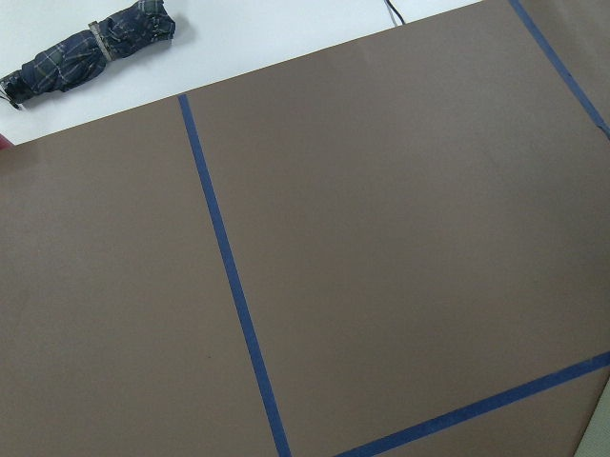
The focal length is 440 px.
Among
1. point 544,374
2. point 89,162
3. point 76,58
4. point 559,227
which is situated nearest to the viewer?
point 544,374

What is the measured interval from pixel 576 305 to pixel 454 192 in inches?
5.73

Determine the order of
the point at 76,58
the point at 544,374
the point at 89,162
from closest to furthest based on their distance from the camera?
the point at 544,374, the point at 89,162, the point at 76,58

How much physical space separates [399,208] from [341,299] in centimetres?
10.7

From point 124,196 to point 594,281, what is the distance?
1.490 ft

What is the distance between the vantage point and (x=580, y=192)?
0.43m

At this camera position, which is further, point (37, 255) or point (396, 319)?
point (37, 255)

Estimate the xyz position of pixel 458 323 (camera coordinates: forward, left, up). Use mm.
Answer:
(389, -135, -81)

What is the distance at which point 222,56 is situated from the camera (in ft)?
2.09

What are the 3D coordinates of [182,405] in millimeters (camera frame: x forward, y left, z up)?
(378, 105, -149)

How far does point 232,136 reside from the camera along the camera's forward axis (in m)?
0.47

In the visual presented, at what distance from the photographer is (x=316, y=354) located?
0.39 m

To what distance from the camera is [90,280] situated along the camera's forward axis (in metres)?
0.42

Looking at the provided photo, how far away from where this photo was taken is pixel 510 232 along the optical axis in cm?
41.6

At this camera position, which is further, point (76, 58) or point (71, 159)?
point (76, 58)

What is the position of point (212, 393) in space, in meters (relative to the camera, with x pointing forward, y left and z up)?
(0.381, 0.080, -0.140)

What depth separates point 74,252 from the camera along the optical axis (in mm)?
434

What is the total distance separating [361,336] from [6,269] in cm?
34.9

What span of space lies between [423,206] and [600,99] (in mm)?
228

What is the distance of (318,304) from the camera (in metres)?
0.40

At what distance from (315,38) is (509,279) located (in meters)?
0.44

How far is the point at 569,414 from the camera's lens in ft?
1.18

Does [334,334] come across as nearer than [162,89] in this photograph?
Yes
